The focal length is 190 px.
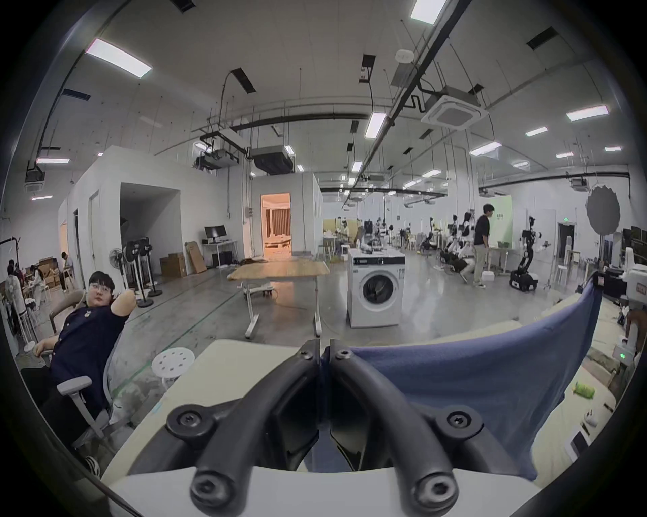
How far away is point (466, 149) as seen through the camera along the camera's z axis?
16.664 ft

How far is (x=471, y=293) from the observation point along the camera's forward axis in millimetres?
2811

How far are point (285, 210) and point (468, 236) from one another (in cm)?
600.6

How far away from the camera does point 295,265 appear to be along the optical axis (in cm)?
216.6

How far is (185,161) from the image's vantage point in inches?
228.86

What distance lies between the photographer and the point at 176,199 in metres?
3.921

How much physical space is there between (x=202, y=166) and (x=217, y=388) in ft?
21.302

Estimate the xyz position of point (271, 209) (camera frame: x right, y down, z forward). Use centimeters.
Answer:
(-200.0, -190.1, 693.4)

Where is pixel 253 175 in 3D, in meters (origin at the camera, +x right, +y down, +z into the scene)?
(-2.722, -3.222, 6.617)

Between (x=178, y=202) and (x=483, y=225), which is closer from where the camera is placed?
(x=483, y=225)

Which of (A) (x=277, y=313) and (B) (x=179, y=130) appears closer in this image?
(A) (x=277, y=313)

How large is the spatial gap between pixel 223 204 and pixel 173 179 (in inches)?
90.36

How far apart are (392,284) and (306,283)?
7.228ft

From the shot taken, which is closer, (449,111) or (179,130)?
(449,111)

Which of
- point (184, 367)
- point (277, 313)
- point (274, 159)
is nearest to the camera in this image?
point (184, 367)

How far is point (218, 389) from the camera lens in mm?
560

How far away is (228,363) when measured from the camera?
28.74 inches

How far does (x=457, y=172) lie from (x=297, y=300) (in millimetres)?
6949

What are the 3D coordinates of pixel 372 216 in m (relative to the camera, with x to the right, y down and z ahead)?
(2.024, -1.764, 7.624)

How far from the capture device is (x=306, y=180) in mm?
6414

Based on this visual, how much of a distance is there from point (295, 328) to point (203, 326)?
117.1 centimetres

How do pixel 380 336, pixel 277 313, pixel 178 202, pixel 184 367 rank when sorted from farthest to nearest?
pixel 178 202 > pixel 277 313 > pixel 380 336 > pixel 184 367

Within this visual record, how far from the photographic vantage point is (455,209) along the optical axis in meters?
5.751
